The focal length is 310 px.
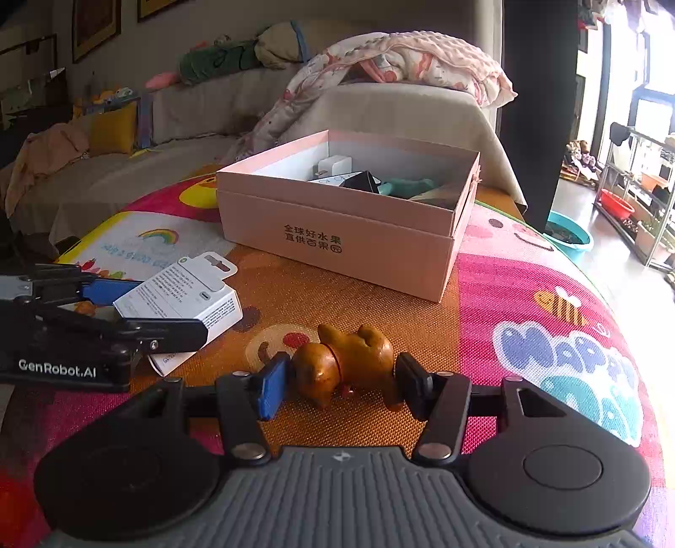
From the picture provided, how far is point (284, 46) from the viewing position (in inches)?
33.82

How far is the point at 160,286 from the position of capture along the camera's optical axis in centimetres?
18.4

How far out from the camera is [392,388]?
123 millimetres

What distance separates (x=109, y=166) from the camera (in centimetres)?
94.8

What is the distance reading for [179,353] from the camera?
160mm

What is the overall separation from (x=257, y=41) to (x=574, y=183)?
289.1 cm

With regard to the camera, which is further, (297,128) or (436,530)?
(297,128)

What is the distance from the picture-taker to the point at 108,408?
0.135m

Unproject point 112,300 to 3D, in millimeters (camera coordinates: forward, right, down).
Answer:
(176, -159, 11)

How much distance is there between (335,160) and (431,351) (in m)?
0.273

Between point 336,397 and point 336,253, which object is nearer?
point 336,397

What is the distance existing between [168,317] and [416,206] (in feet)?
0.526

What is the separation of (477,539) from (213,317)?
174 millimetres

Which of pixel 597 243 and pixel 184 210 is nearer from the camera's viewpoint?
pixel 184 210

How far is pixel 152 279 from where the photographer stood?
18.9 cm

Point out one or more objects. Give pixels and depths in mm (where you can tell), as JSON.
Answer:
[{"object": "blue basin", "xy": [570, 238]}, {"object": "white charger", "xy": [333, 167], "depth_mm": 355}, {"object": "open pink cardboard box", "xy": [338, 236], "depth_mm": 215}, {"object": "brown wooden dog", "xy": [350, 358], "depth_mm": 130}]

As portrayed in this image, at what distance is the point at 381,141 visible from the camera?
0.350 meters

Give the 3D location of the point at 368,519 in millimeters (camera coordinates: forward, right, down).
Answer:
(39, 4, 37)
